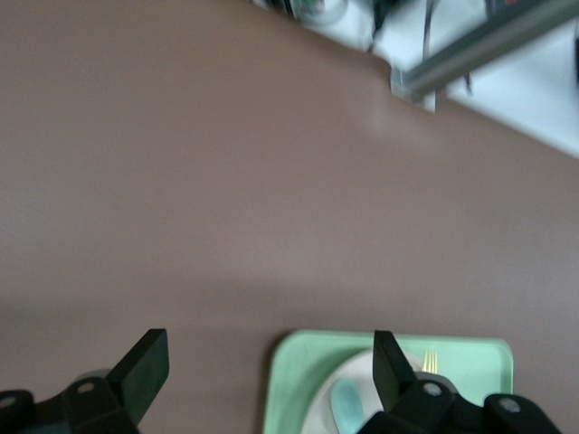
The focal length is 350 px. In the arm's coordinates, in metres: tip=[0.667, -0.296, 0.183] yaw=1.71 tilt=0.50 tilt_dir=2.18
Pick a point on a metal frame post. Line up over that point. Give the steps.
Metal frame post: at (488, 41)
Spot straight below the gripper: (198, 311)
Offset right in the image ≈ 0.262 m
Offset up in the image ≈ 0.264 m
Image right, in the arm's axes = (cos(yaw), sin(yaw)) = (cos(1.71), sin(1.71)) = (-0.139, 0.990)
Image up, in the arm's axes = (-sin(yaw), cos(yaw)) = (-0.990, -0.139)
Move = offset right × image right + offset up × image up = 0.262 × (-0.139, 0.990) + 0.264 × (-0.990, -0.139) = (-0.298, 0.223) m
Target = tip + move = (0.667, -0.296) + (-0.298, 0.223) = (0.369, -0.073) m
Length of the move = √((-0.298)² + 0.223²) = 0.372 m
Lined up before the move (within 0.02 m)? 0.372 ≥ 0.02, so no
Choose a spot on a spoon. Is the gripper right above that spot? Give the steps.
Spoon: at (346, 401)
Spot straight below the gripper: (198, 311)
Offset right in the image ≈ 0.150 m
Offset up in the image ≈ -0.101 m
Image right, in the arm's axes = (cos(yaw), sin(yaw)) = (cos(1.71), sin(1.71)) = (-0.139, 0.990)
Image up, in the arm's axes = (-sin(yaw), cos(yaw)) = (-0.990, -0.139)
Move = offset right × image right + offset up × image up = 0.150 × (-0.139, 0.990) + (-0.101) × (-0.990, -0.139) = (0.079, 0.163) m
Target = tip + move = (0.667, -0.296) + (0.079, 0.163) = (0.746, -0.133) m
Length of the move = √(0.079² + 0.163²) = 0.181 m
Lined up (within 0.02 m)? 0.181 ≥ 0.02, so no
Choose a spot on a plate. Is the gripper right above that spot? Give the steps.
Plate: at (357, 381)
Spot straight below the gripper: (198, 311)
Offset right in the image ≈ 0.169 m
Offset up in the image ≈ -0.084 m
Image right, in the arm's axes = (cos(yaw), sin(yaw)) = (cos(1.71), sin(1.71)) = (-0.139, 0.990)
Image up, in the arm's axes = (-sin(yaw), cos(yaw)) = (-0.990, -0.139)
Move = offset right × image right + offset up × image up = 0.169 × (-0.139, 0.990) + (-0.084) × (-0.990, -0.139) = (0.060, 0.179) m
Target = tip + move = (0.667, -0.296) + (0.060, 0.179) = (0.727, -0.117) m
Length of the move = √(0.060² + 0.179²) = 0.189 m
Lined up (within 0.02 m)? 0.189 ≥ 0.02, so no
